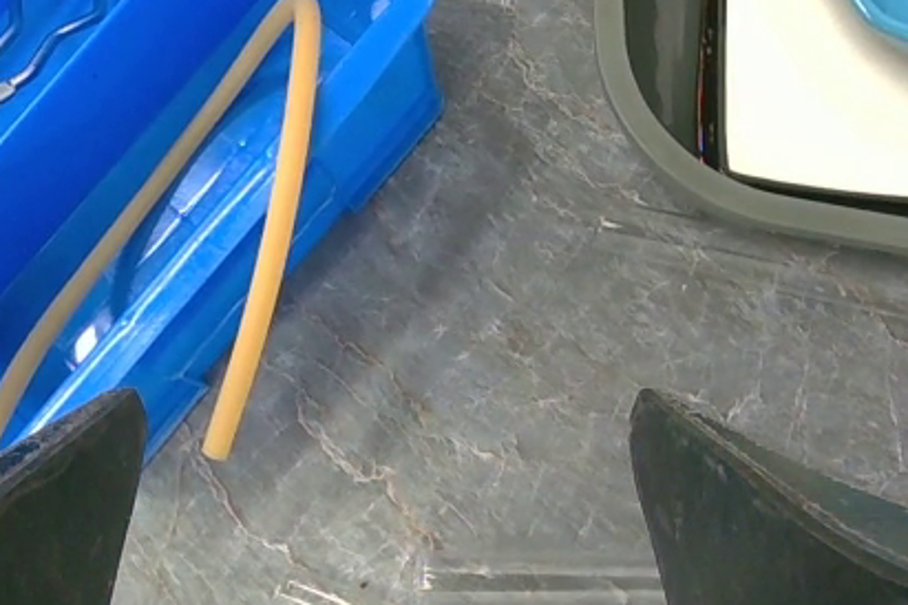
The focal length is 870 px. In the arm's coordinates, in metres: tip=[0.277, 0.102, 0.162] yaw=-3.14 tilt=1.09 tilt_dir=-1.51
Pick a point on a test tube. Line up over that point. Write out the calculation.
Test tube: pixel (456, 584)
Going straight down, the gripper lands at: (440, 459)
Gap right in the picture ≈ 0.005 m
Gap up in the picture ≈ -0.041 m
Picture right, in the arm's axes = (cos(yaw), sin(yaw)) = (cos(-3.14), sin(-3.14)) = (-1.000, -0.002)
Picture up, in the arm's axes = (-sin(yaw), cos(yaw)) = (0.002, -1.000)
Move = gap right * picture right + gap up * picture up = 0.005 * (-1.000, -0.002) + (-0.041) * (0.002, -1.000) = (-0.005, 0.041) m
Target = tip + move = (0.277, 0.102) + (-0.005, 0.041) = (0.272, 0.143) m
Length of the move = sqrt((-0.005)^2 + 0.041^2) = 0.041 m
Already lined up (within 0.02 m)? 0.041 >= 0.02, so no
